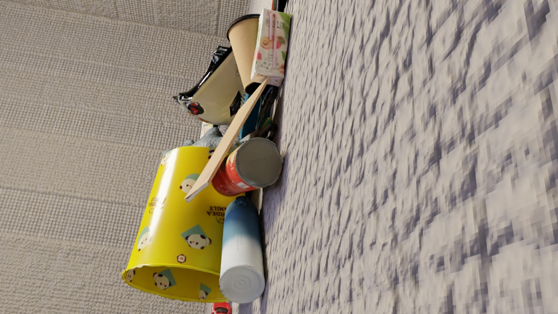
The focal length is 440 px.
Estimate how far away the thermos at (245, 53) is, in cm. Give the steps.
Edges: (243, 15), (249, 94)
True size parallel to the image plane ≈ 14.5 cm
Apparent size = √((249 − 243)² + (94 − 15)²) = 79 px
Depth = focal length × true size / apparent size = 440 × 14.5 / 79 = 80.8 cm
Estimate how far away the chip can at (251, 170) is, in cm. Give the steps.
Edges: (213, 186), (279, 151)
True size parallel to the image plane ≈ 11.8 cm
Apparent size = √((279 − 213)² + (186 − 151)²) = 75 px
Depth = focal length × true size / apparent size = 440 × 11.8 / 75 = 69.2 cm
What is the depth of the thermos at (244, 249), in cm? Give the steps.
Edges: (242, 195), (242, 303)
True size parallel to the image plane ≈ 17.2 cm
Apparent size = 303 − 195 = 108 px
Depth = focal length × true size / apparent size = 440 × 17.2 / 108 = 70.1 cm
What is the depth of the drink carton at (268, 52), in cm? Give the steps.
Edges: (279, 11), (268, 84)
True size parallel to the image plane ≈ 12.5 cm
Apparent size = √((279 − 268)² + (84 − 11)²) = 74 px
Depth = focal length × true size / apparent size = 440 × 12.5 / 74 = 74.3 cm
